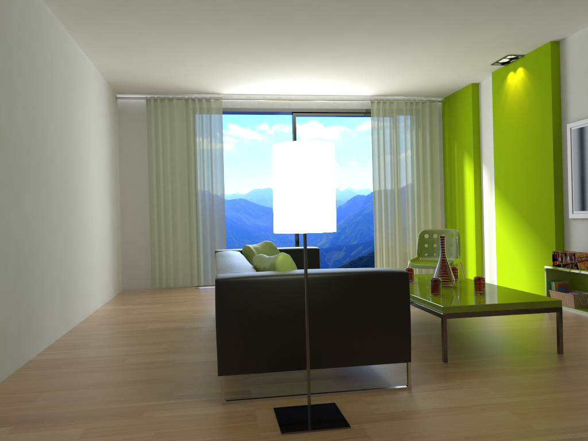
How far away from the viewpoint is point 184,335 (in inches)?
161

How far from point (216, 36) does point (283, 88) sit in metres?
2.03

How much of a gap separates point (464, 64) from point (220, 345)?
474 centimetres

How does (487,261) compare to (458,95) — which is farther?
(458,95)

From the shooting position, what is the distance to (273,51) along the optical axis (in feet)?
17.2

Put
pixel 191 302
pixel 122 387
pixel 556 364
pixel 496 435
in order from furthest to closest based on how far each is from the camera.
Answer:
pixel 191 302 > pixel 556 364 > pixel 122 387 > pixel 496 435

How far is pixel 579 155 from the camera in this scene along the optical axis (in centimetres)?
488

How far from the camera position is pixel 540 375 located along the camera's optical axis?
2846mm

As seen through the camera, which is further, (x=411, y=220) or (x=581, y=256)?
(x=411, y=220)

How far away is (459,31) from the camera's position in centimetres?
481

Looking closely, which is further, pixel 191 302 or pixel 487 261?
pixel 487 261

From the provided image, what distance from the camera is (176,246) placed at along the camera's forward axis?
6.89 metres

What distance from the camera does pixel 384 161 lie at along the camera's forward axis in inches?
289

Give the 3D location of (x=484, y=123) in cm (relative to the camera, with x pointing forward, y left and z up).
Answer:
(661, -248, 126)

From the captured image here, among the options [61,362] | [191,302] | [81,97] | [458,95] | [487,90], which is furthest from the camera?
[458,95]

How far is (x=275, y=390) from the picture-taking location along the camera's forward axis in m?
2.70

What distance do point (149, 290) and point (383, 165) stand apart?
369cm

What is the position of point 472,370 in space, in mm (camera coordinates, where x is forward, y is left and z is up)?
(2961, -1037, -873)

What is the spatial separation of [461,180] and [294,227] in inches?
214

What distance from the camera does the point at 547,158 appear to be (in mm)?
5239

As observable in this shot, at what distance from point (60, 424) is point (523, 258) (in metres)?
4.98

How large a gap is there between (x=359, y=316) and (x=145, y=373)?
4.55ft

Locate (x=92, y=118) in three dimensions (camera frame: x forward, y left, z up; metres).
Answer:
(5.42, 2.14, 1.09)
